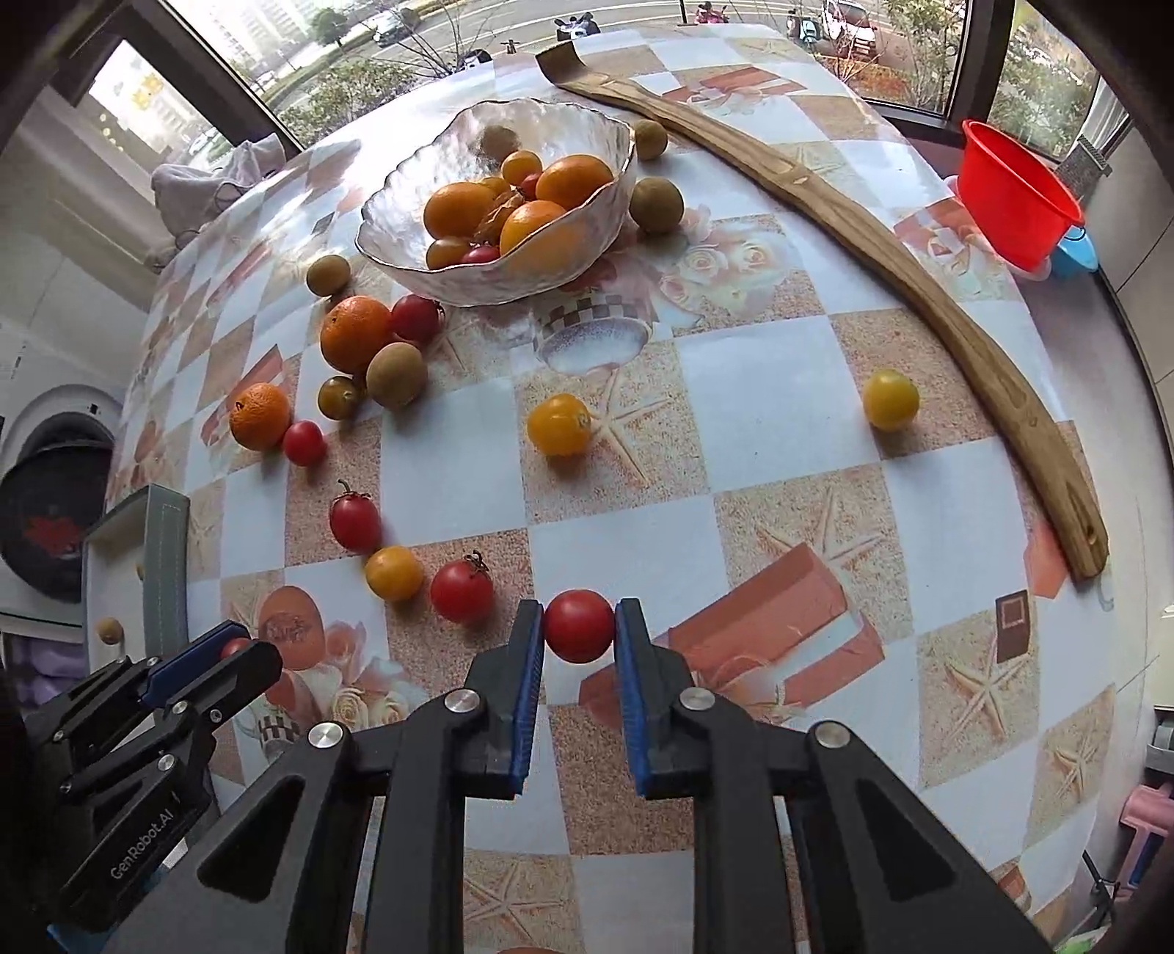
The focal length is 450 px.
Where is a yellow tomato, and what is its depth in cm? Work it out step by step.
Pixel: (560, 422)
Edges: (526, 427), (591, 422)
Apparent span = √((591 - 526)² + (427 - 422)²) = 65 px
Physical span ≈ 2.2 cm
Depth = focal length × physical span / apparent span = 450 × 2.2 / 65 = 15.2 cm
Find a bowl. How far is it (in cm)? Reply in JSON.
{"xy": [556, 130], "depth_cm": 17.4}
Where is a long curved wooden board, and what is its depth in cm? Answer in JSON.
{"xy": [837, 210], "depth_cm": 14.7}
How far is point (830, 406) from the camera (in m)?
0.144
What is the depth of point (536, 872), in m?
0.130
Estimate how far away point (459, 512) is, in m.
0.170
